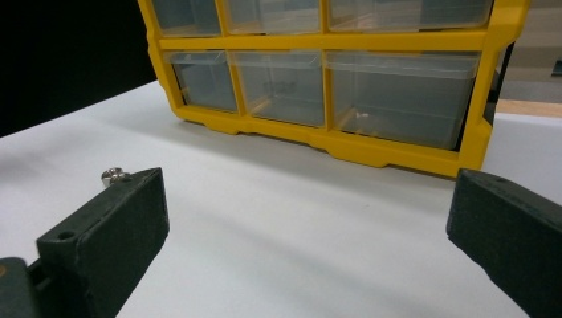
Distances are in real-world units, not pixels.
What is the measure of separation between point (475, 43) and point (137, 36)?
5.147 feet

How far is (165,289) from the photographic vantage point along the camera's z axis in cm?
19.0

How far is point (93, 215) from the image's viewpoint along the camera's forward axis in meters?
0.065

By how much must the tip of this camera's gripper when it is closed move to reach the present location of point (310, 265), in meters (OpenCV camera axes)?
(0.011, 0.064, 0.077)

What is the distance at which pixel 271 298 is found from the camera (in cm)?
17.3

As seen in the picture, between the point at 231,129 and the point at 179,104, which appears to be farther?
the point at 179,104

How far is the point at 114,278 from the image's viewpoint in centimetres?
6.7

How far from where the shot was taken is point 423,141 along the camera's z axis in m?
0.251

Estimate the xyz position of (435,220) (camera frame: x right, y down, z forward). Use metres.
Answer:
(0.112, 0.045, 0.207)

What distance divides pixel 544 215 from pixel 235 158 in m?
0.285

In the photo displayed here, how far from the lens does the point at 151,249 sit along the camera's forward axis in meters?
0.083

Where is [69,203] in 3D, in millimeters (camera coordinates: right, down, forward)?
(-218, 46, 296)

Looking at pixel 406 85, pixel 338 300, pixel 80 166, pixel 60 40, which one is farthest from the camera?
pixel 60 40

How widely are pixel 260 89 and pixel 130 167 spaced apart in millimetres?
181

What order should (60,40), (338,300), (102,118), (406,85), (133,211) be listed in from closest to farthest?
1. (133,211)
2. (338,300)
3. (406,85)
4. (102,118)
5. (60,40)

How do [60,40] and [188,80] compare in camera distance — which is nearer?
[188,80]

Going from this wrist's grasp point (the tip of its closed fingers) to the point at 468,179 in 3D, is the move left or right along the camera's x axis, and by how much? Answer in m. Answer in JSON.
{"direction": "right", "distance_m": 0.046}

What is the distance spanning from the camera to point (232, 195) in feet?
0.879

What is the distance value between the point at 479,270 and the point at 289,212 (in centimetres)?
13.1

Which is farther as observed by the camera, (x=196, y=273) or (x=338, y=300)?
(x=196, y=273)

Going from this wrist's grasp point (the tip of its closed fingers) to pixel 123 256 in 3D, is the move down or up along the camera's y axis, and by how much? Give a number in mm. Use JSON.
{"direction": "down", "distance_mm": 17}

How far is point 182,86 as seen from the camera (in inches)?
16.29

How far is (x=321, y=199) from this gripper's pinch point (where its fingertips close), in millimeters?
138

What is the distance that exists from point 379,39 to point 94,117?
0.515m

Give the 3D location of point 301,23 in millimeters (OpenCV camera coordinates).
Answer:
(19, -123, 261)

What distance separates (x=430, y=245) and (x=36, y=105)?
4.733 ft

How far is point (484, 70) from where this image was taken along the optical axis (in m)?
0.194
